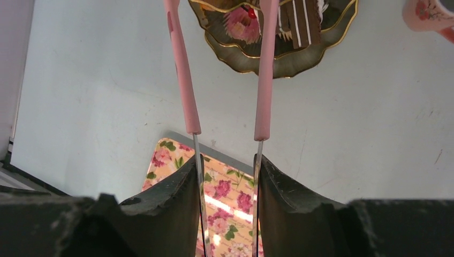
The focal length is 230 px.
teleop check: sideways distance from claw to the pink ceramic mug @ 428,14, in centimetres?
right by 24.7

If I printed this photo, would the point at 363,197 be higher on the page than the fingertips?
no

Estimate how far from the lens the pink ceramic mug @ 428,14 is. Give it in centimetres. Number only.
28.2

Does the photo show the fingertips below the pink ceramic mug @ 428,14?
yes

